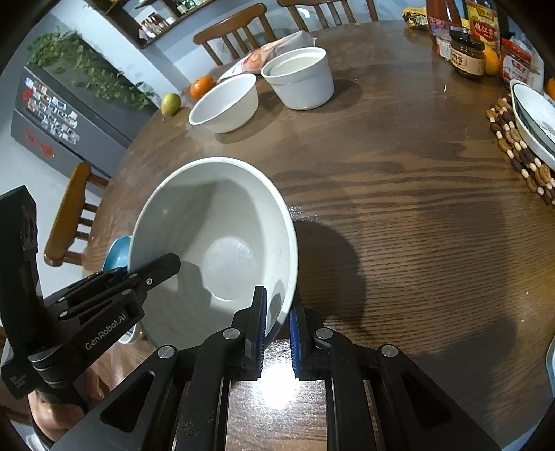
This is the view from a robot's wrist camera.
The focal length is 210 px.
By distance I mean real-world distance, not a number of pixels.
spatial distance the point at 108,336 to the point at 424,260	20.0 cm
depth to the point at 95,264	36.5 cm
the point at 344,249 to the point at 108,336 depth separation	8.3 cm
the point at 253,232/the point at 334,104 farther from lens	The point at 334,104
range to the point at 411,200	14.6 cm
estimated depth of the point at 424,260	12.7 cm
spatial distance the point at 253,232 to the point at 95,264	45.8 cm
